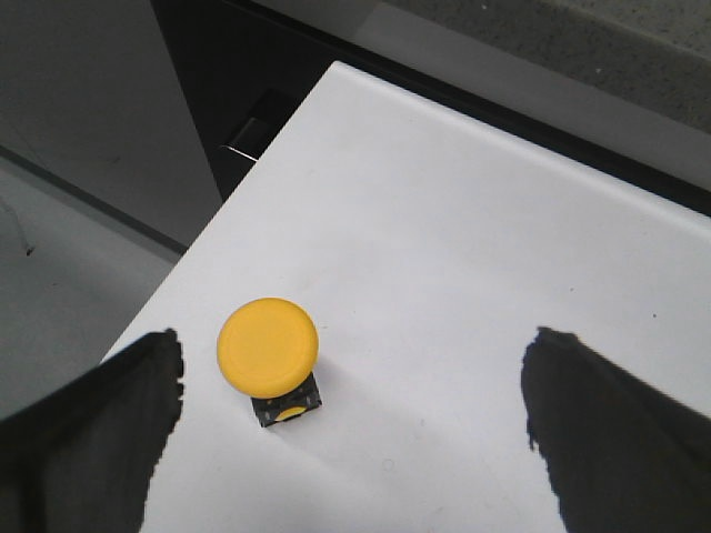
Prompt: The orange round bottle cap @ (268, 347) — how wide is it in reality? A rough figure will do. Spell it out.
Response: four centimetres

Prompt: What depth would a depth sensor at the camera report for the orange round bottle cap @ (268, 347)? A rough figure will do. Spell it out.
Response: twenty centimetres

